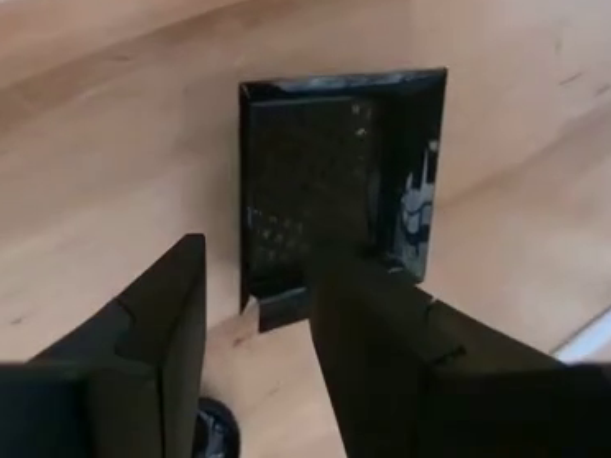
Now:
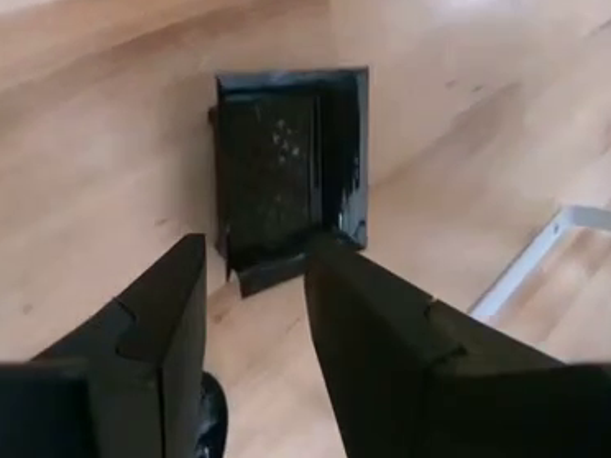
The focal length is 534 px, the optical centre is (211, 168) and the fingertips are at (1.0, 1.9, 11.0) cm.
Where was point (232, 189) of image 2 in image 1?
[260, 207]
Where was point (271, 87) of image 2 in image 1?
[313, 93]
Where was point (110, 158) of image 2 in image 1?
[120, 165]
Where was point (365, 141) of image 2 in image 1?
[435, 153]
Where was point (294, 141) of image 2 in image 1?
[345, 152]
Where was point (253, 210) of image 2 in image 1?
[285, 230]
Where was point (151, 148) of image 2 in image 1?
[170, 154]
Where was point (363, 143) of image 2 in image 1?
[431, 156]
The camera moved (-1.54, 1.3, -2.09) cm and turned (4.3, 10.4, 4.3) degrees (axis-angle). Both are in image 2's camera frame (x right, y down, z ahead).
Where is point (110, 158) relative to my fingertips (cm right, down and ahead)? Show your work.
Same point in image 1: (120, 165)
Lens distortion: small
Without the rotation = (120, 165) rotated by (-4.3, -10.4, -4.3) degrees = (17, 217)
Parallax in x = 17 - 110 = -93 px
Pixels from centre = 17 - 211 = -194 px
Depth = (focal length * move right - pixels from centre * move ahead) / parallax = (534 * (-1.54) - (-194) * (-2.09)) / (-93) = (-822.36 - 405.46) / (-93) = -1227.82 / (-93) = 13.2 cm
Right of the camera = (x - centre x) * depth / focal length = (110 - 211) * 13.2 / 534 = -2.5 cm
Down from the camera = (y - centre y) * depth / focal length = (158 - 168) * 13.2 / 534 = -0.2 cm
Offset = (right, down, depth) - fingertips = (-2.5, -0.2, 13.2) - (1.0, 1.9, 11.0) = (-3.5, -2.1, 2.2) cm
Between the fingers? no
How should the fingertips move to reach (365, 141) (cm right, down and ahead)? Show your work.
Same point in image 1: (435, 153)
Lens distortion: small
Without the rotation = (435, 153) rotated by (-4.3, -10.4, -4.3) degrees = (328, 181)
Parallax in y = 181 - 141 = 40 px
Pixels from centre = 181 - 168 = 13 px
Depth = (focal length * move down - pixels from centre * move ahead) / parallax = (534 * 1.3 - 13 * (-2.09)) / 40 = (694.2 - (-27.17)) / 40 = 721.37 / 40 = 18.0 cm
Right of the camera = (x - centre x) * depth / focal length = (365 - 211) * 18.0 / 534 = 5.2 cm
Down from the camera = (y - centre y) * depth / focal length = (141 - 168) * 18.0 / 534 = -0.9 cm
Offset = (right, down, depth) - fingertips = (5.2, -0.9, 18.0) - (1.0, 1.9, 11.0) = (4.2, -2.8, 7.0) cm
Between the fingers? no
